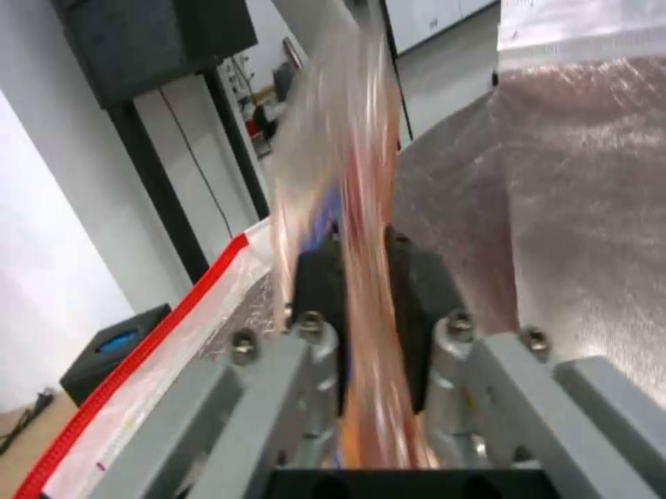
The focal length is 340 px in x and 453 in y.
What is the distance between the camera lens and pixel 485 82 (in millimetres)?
2622

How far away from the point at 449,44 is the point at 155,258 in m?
2.405

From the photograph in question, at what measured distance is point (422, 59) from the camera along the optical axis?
2565mm

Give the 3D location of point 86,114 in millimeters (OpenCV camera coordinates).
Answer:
(-549, -222, 746)

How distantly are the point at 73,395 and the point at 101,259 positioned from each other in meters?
0.216

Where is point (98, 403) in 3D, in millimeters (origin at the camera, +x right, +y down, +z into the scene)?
(-124, 62, 177)

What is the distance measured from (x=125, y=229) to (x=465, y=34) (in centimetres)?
251.0

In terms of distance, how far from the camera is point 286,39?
2.441m

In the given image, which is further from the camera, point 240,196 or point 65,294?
point 240,196

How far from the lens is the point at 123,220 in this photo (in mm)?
795

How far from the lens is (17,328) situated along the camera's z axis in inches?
31.91

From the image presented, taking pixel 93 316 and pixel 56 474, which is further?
pixel 93 316

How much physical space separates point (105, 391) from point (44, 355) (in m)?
0.905

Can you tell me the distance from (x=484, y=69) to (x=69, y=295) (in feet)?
9.033

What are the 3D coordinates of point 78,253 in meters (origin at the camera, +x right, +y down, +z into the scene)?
(-0.549, 0.009, 0.722)

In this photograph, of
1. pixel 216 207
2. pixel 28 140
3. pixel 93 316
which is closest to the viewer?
pixel 28 140

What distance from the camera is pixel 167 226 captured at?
33.00 inches

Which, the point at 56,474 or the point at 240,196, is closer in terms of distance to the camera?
the point at 56,474

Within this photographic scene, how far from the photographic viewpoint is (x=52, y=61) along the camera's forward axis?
2.270ft

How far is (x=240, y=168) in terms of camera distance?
132.3 centimetres

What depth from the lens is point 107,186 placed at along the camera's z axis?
2.523 feet

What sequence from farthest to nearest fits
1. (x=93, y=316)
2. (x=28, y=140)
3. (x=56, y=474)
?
1. (x=93, y=316)
2. (x=28, y=140)
3. (x=56, y=474)

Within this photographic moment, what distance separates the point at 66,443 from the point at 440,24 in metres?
2.613
